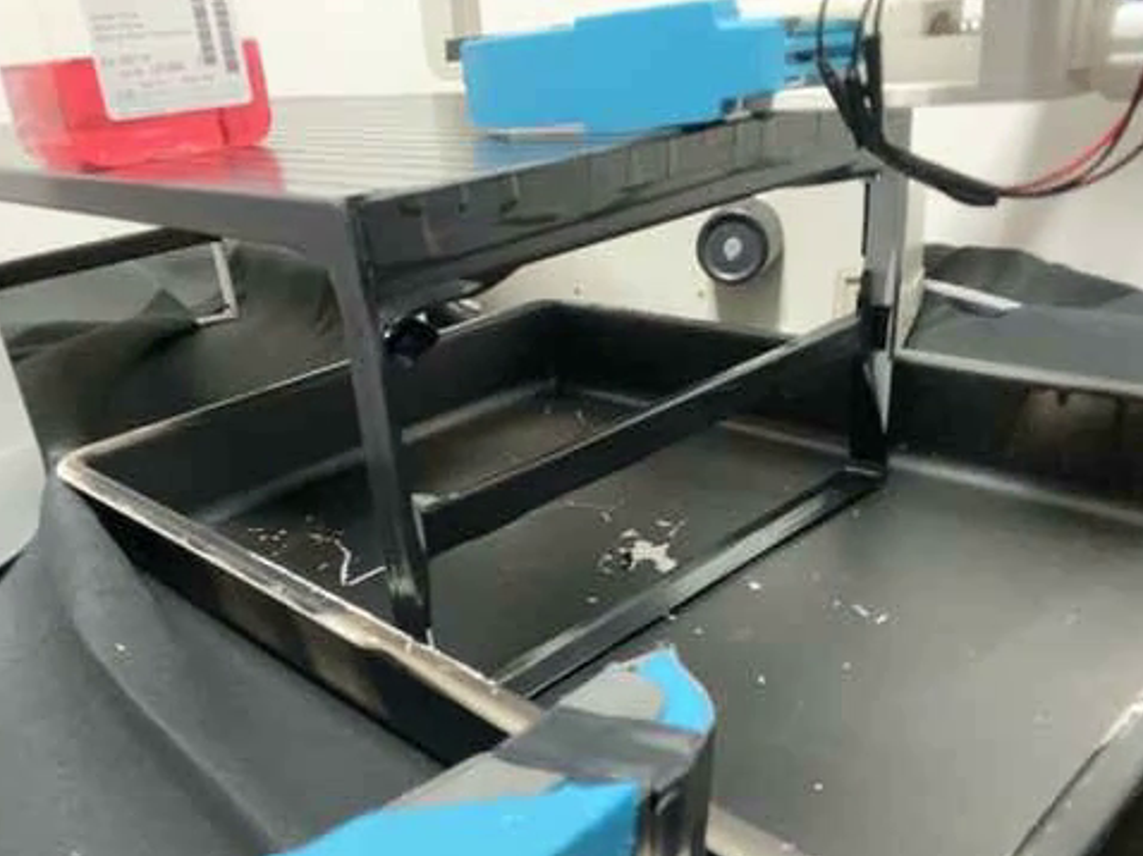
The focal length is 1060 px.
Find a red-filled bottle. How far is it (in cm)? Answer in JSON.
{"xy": [118, 77], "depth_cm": 35.2}
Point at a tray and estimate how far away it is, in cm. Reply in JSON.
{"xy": [952, 675], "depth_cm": 33.2}
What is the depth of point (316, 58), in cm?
101.7
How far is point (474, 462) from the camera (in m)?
0.52
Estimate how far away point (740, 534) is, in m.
0.41
